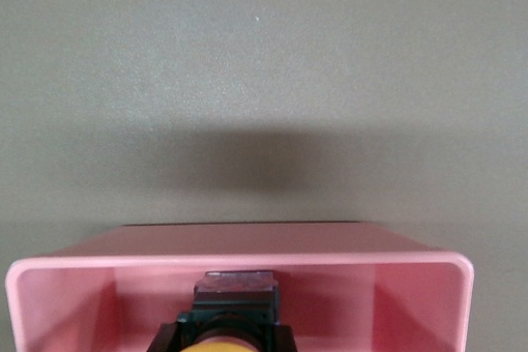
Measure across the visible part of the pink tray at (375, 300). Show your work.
Physical size ≈ 14.3 cm
Edges: (7, 285), (466, 330)
Apparent size = √((466 − 7)² + (330 − 285)²) = 461 px
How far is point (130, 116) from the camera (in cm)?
17.8
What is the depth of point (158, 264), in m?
0.120
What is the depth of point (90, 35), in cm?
17.1
